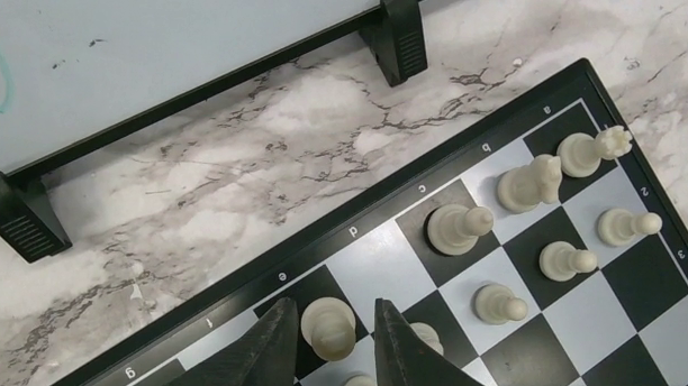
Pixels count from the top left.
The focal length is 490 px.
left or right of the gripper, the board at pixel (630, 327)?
right
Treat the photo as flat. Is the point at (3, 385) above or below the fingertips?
Below.
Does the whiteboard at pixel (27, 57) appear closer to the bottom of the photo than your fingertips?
No.
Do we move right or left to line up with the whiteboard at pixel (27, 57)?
left
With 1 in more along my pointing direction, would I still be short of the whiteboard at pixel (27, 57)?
Yes.
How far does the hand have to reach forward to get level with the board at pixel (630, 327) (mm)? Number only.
22
